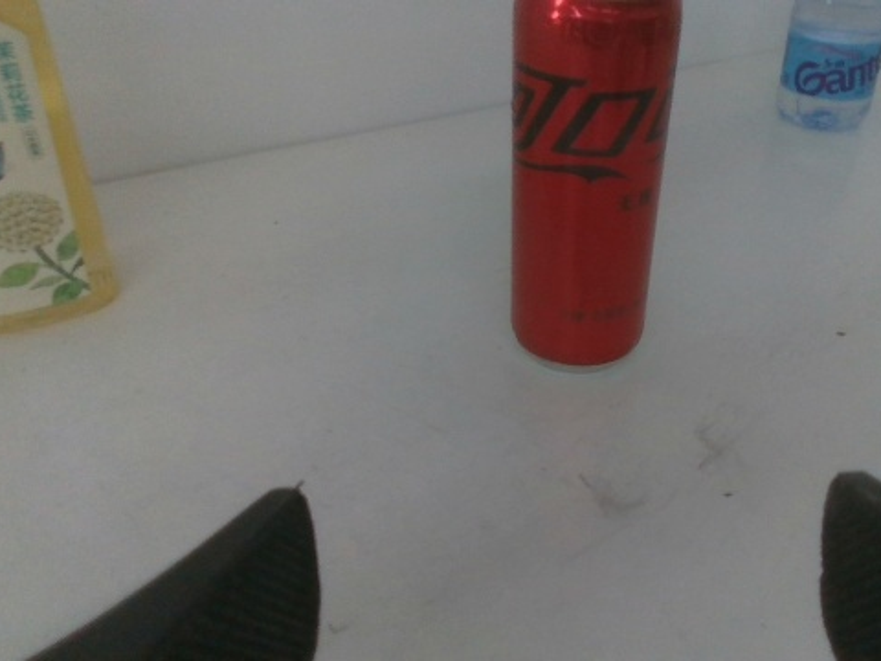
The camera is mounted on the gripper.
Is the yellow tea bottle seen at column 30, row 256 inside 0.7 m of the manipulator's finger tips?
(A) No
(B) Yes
(B)
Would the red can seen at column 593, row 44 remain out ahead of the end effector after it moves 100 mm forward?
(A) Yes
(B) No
(A)
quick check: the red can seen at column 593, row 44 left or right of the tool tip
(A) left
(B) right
(B)
